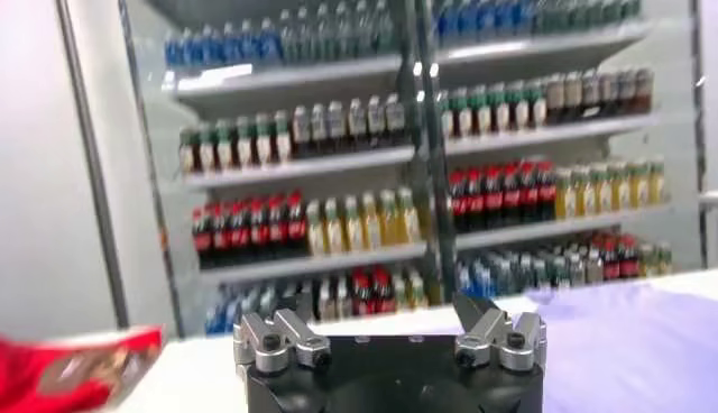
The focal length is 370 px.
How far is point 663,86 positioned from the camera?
1.45m

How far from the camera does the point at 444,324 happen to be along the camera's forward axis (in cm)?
42.6

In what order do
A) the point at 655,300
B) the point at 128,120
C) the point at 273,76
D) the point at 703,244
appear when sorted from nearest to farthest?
1. the point at 655,300
2. the point at 273,76
3. the point at 703,244
4. the point at 128,120

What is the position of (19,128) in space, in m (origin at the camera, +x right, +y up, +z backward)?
(-1.290, 0.318, -1.393)

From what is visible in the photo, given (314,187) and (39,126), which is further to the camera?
(39,126)

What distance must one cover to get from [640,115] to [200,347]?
1.29 m

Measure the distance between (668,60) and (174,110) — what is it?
1.87m

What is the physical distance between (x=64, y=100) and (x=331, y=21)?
119.1 cm

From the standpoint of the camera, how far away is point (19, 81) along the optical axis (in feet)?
4.63

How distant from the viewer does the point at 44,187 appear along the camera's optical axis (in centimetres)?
142.2

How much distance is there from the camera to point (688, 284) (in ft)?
1.53

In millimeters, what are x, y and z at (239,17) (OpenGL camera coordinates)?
(-411, 668, -1262)

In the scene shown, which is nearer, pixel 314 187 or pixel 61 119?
pixel 314 187

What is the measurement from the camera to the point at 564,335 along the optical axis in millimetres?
389

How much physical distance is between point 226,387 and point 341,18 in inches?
43.17

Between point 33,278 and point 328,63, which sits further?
point 33,278

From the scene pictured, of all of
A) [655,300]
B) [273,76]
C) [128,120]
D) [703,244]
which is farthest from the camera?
[128,120]

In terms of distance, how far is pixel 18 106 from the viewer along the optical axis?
139.9 cm

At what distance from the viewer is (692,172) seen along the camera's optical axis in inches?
54.59

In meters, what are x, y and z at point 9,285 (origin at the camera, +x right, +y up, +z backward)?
(-1.248, -0.261, -1.310)

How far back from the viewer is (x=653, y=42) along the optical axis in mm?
1433

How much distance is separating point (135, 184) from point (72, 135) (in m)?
0.30

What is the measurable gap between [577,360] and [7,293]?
174.9 centimetres
